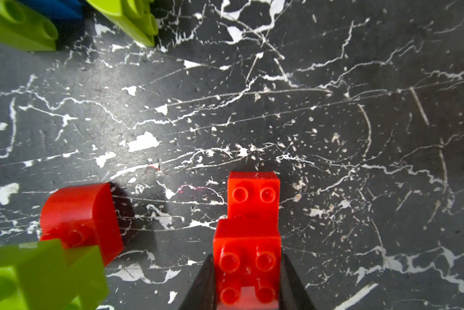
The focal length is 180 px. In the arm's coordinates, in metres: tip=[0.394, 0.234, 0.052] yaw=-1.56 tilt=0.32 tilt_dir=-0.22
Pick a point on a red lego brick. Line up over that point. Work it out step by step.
Red lego brick: at (248, 265)
Spot straight below the gripper: (250, 264)
Offset right in the picture ~ -0.002 m
Offset up in the picture ~ 0.009 m
Picture right, in the arm's axes = (cos(yaw), sin(yaw)) = (cos(-1.56), sin(-1.56)) = (0.011, -1.000)
Picture up, in the arm's axes = (-sin(yaw), cos(yaw)) = (1.000, 0.011)
Move = offset right * picture right + offset up * picture up = -0.002 * (0.011, -1.000) + 0.009 * (1.000, 0.011) = (0.009, 0.002) m
New position = tip + move = (0.394, 0.234) + (0.009, 0.002) = (0.403, 0.236) m
Distance to move = sqrt(0.009**2 + 0.002**2) = 0.009 m
Lined up before moving (within 0.02 m)? 0.009 < 0.02, so yes
